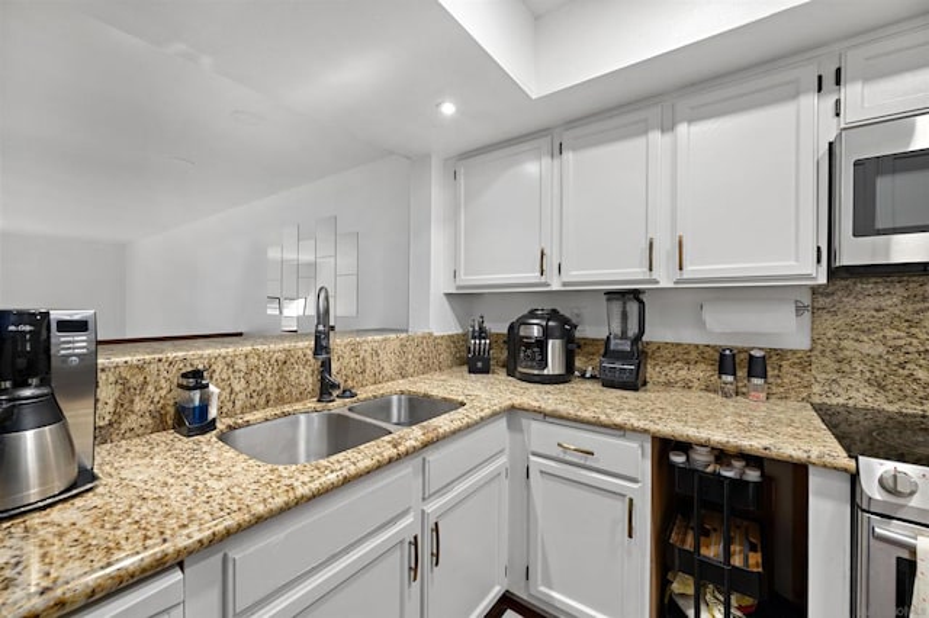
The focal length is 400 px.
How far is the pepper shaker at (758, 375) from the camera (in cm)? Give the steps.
Endpoints: (757, 349), (757, 400)
Real span ~ 20.0 cm
Span in the image = 400 - 349 = 51 px
Distance = focal length * real span / span in the image = 400 * 20.0 / 51 = 156.9 cm
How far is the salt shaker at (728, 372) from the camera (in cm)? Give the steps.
Endpoints: (727, 348), (727, 397)
Real span ~ 19.8 cm
Span in the image = 397 - 348 = 49 px
Distance = focal length * real span / span in the image = 400 * 19.8 / 49 = 161.6 cm
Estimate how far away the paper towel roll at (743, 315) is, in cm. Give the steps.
Endpoints: (701, 316), (796, 316)
Real span ~ 38.2 cm
Span in the image = 796 - 701 = 95 px
Distance = focal length * real span / span in the image = 400 * 38.2 / 95 = 160.8 cm
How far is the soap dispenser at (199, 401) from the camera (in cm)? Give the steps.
Endpoints: (198, 367), (193, 436)
Real span ~ 20.5 cm
Span in the image = sqrt((198 - 193)**2 + (436 - 367)**2) = 69 px
Distance = focal length * real span / span in the image = 400 * 20.5 / 69 = 118.8 cm
